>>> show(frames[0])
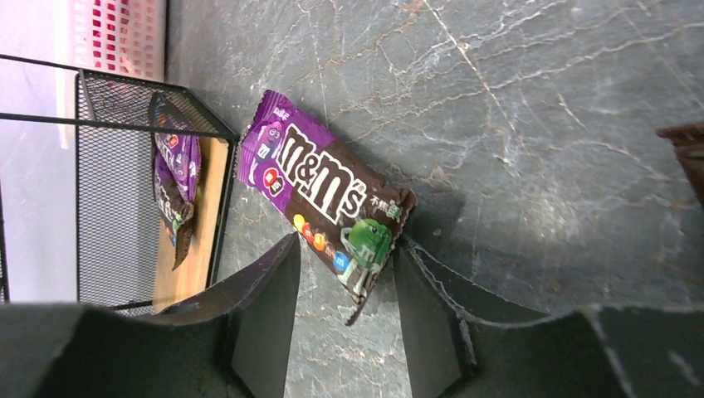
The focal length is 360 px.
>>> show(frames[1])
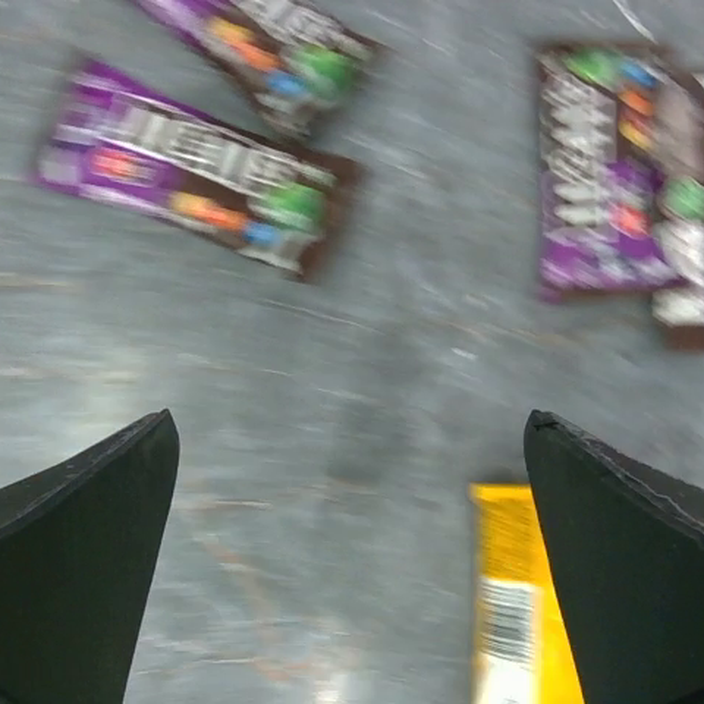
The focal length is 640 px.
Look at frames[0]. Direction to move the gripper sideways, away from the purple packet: right.
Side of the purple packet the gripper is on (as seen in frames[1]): right
